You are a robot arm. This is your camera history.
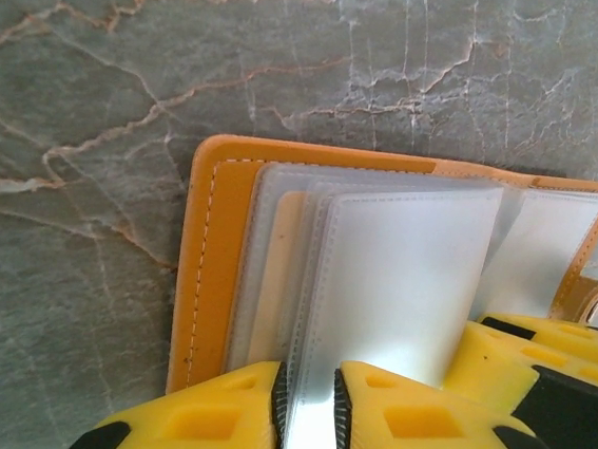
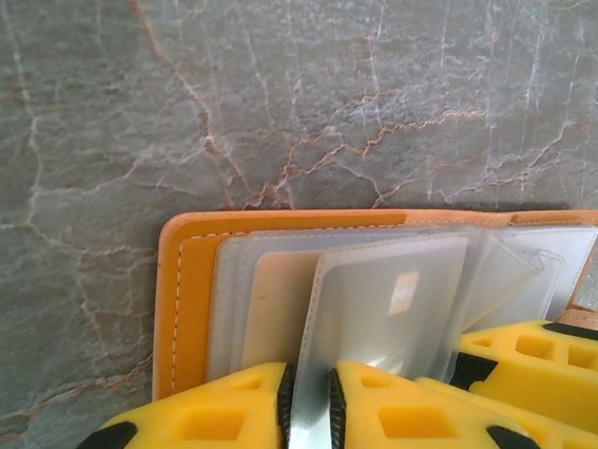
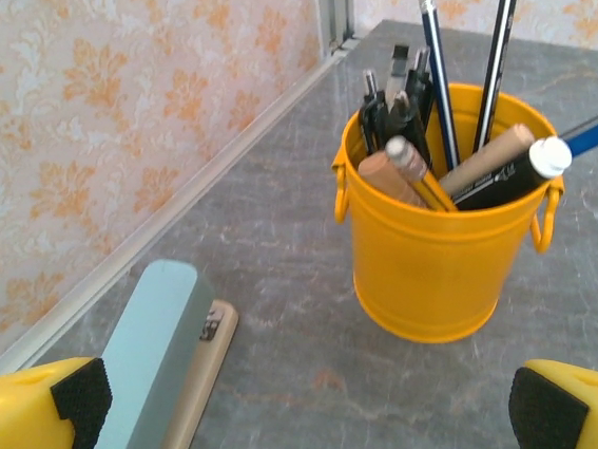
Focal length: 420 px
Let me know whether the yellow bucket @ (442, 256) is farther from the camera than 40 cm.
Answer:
No
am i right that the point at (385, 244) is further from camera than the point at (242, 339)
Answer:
No
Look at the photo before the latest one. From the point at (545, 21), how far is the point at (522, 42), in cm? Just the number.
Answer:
1.0
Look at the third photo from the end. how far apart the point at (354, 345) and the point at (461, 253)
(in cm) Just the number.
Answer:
3.6
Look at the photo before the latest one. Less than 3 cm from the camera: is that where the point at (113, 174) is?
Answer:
No
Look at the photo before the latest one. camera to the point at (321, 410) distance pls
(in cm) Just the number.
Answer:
10.3
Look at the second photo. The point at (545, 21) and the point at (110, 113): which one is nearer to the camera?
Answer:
point at (110, 113)
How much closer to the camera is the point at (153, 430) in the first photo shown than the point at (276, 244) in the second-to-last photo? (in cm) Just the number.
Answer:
2.1
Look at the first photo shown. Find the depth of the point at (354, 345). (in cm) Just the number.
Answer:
9.7
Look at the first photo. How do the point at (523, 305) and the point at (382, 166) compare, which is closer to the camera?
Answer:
point at (382, 166)
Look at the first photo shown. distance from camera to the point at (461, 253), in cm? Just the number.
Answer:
10.3
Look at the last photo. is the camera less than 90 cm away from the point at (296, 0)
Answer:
Yes
